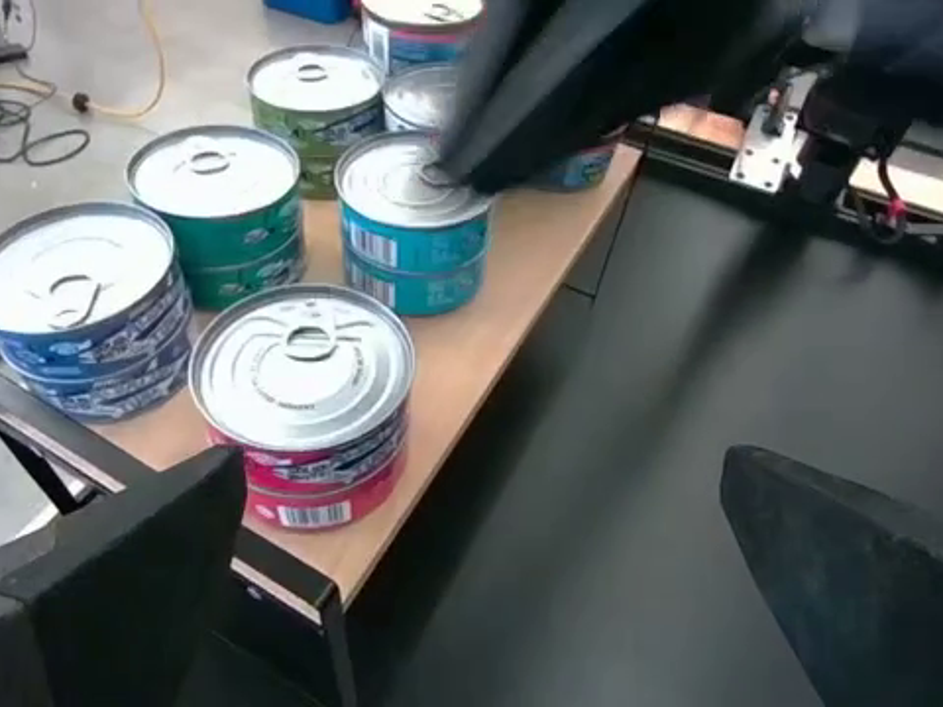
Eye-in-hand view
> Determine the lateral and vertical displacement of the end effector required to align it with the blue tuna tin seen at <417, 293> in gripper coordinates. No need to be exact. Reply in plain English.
Go 2 cm to the left and 3 cm down.
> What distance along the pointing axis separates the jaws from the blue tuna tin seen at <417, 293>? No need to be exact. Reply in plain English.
23 cm or so.
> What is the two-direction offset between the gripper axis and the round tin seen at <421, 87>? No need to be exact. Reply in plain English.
To center the round tin seen at <421, 87> on the tool axis, the gripper moves 2 cm to the left and 8 cm up.
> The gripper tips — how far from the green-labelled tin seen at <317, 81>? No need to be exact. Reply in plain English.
Distance is 35 cm.
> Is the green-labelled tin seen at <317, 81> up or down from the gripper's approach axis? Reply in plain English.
It's up in the gripper's frame.
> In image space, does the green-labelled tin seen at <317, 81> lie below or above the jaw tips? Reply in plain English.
The green-labelled tin seen at <317, 81> appears above the jaw tips in the photo.
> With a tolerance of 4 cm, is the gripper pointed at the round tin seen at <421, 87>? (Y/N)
N
